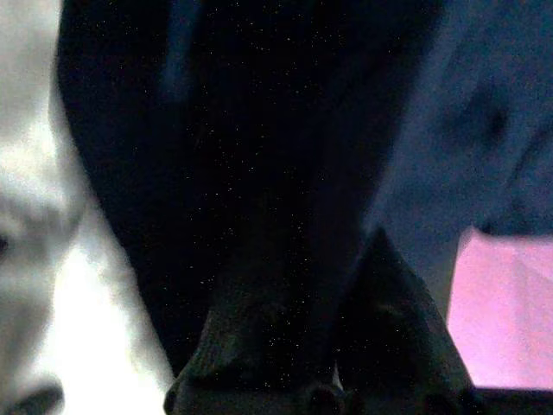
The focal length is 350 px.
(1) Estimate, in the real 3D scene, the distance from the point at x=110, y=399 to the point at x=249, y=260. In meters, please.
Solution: Best guess: 0.753m.
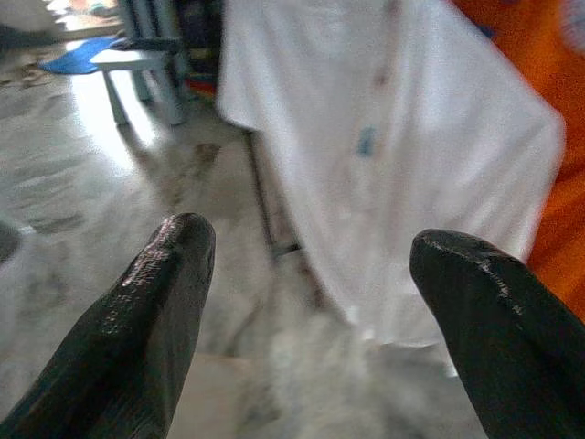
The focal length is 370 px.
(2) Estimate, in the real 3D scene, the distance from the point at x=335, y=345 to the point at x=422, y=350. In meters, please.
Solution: Best guess: 0.198m.
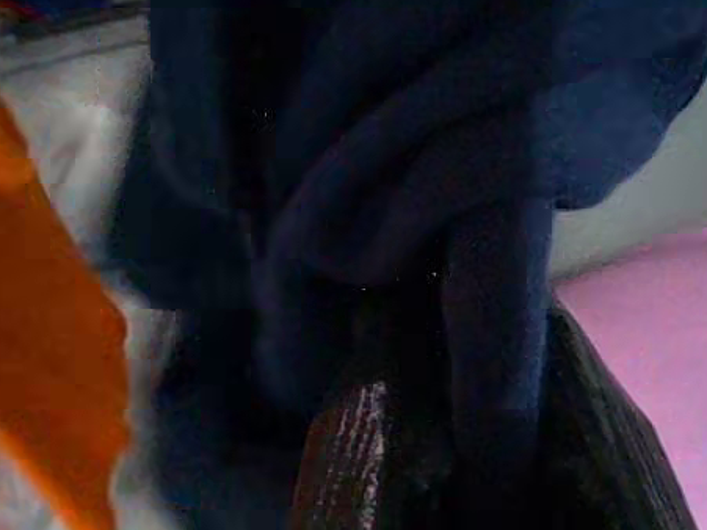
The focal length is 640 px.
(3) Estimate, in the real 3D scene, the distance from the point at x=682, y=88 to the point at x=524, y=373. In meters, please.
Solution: Best guess: 0.043m.
